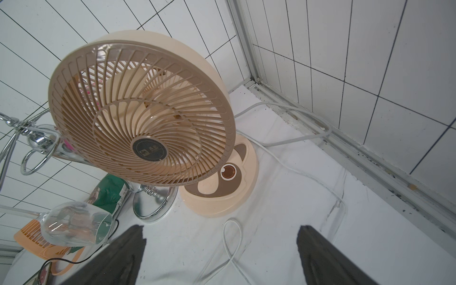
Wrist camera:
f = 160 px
> Q: how far are the fingertips from the beige desk fan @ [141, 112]? Give it in cm. Number only.
15.0
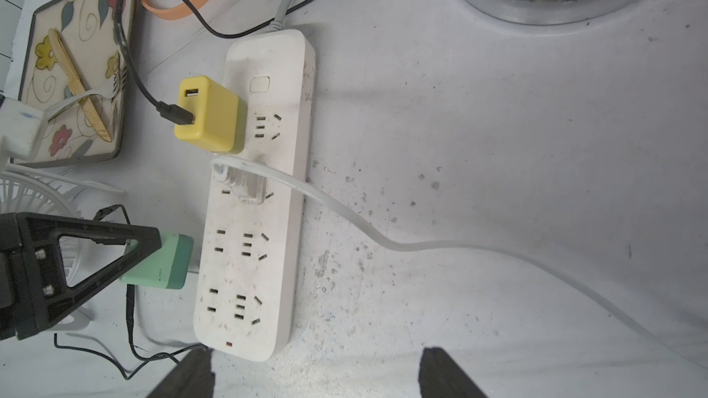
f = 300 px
> Q: how far are the fingertips from the yellow adapter? Give it in cm. Number only.
16.5
